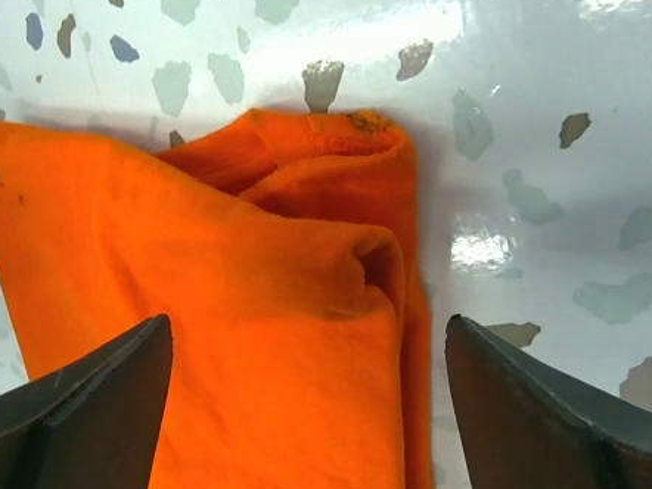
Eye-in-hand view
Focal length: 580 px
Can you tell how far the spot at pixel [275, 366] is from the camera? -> 8 inches
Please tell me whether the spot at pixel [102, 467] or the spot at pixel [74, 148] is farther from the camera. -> The spot at pixel [74, 148]
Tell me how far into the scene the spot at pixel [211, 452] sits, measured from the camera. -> 10 inches
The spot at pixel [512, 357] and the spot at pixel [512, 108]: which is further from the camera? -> The spot at pixel [512, 108]
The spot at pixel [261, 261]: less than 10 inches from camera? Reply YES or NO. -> YES
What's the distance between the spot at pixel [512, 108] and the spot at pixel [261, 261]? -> 3 inches
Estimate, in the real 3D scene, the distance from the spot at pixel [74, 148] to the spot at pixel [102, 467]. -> 7 inches
